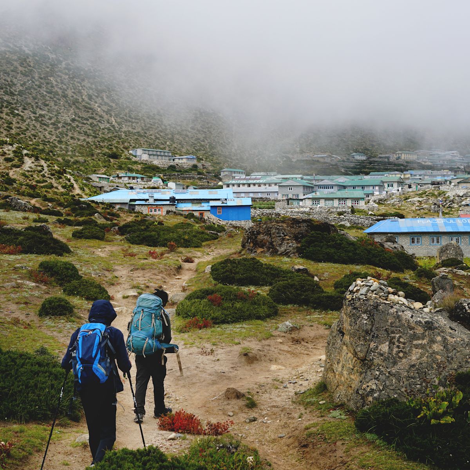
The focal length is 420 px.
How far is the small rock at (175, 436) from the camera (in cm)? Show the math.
Endpoints: (168, 436), (183, 436)
Actual size: about 25.1 cm
Size in the image = 183 - 168 = 15 px
Distance from the camera = focal length * actual size / size in the image = 420 * 25.1 / 15 = 702.8 cm
